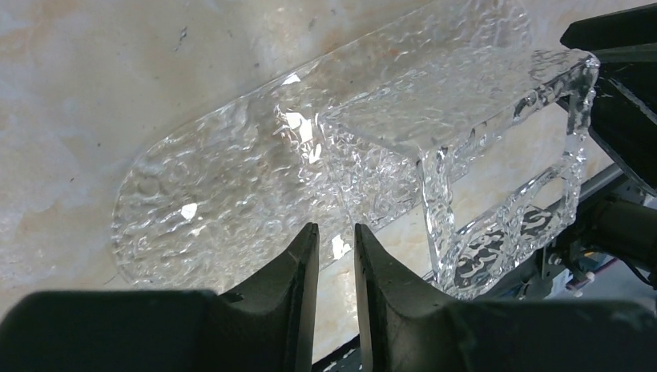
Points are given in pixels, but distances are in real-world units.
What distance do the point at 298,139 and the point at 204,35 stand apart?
66 millimetres

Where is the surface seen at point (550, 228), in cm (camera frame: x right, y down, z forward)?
(11.6, 2.2, 17.7)

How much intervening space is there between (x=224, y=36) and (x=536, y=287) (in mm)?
392

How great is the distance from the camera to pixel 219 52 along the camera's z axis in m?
0.156

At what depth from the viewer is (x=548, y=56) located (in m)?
0.160

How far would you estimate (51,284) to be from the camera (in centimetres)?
15.7

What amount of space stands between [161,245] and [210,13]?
0.365ft

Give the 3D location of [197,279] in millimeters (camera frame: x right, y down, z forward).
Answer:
(-71, 50, 188)

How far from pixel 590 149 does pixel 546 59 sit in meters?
0.249

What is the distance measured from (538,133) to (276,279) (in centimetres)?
28.8

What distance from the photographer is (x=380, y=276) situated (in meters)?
0.089

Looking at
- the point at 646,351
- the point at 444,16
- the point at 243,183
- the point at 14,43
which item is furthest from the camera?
the point at 444,16

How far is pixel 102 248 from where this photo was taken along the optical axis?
16.1cm

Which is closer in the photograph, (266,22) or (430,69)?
(266,22)

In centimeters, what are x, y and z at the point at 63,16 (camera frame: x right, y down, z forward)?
(-9.7, -6.2, 12.8)

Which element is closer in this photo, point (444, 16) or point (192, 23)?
point (192, 23)

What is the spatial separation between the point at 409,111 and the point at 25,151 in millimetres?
157

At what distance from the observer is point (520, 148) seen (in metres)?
0.285

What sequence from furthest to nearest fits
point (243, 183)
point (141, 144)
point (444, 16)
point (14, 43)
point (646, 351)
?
point (444, 16), point (243, 183), point (141, 144), point (14, 43), point (646, 351)

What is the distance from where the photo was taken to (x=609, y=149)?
15.7cm

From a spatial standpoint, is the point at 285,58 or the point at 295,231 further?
the point at 295,231

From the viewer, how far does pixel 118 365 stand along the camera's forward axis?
30 mm

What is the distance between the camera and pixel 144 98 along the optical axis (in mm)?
149
